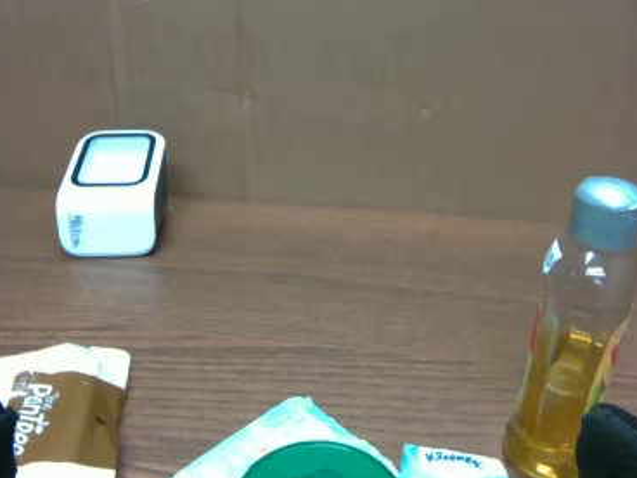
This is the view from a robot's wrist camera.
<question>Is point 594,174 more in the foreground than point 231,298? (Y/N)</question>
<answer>N.</answer>
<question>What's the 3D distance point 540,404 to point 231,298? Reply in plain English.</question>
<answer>Measured point to point, point 540,404 and point 231,298 are 10.2 inches apart.</answer>
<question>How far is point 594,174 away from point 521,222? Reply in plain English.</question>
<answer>Taking depth into account, point 594,174 and point 521,222 are 3.4 inches apart.</answer>
